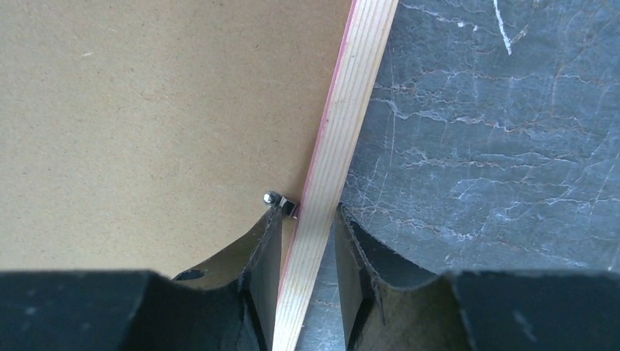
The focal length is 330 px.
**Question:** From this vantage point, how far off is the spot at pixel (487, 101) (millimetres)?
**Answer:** Somewhere near 153 millimeters.

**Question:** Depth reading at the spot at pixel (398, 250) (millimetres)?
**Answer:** It's 176 millimeters away.

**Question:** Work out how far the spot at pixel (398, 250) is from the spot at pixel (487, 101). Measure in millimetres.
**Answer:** Just about 87 millimeters.

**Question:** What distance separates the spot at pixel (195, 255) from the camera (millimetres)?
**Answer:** The camera is 168 millimeters from the spot at pixel (195, 255).

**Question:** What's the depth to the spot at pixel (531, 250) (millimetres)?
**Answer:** That's 183 millimeters.

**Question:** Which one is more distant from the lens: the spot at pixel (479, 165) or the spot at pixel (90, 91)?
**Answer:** The spot at pixel (479, 165) is the more distant one.

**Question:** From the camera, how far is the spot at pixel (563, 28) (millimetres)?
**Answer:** Roughly 144 millimeters.

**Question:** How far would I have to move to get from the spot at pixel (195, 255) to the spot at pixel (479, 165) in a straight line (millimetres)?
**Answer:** The distance is about 153 millimeters.

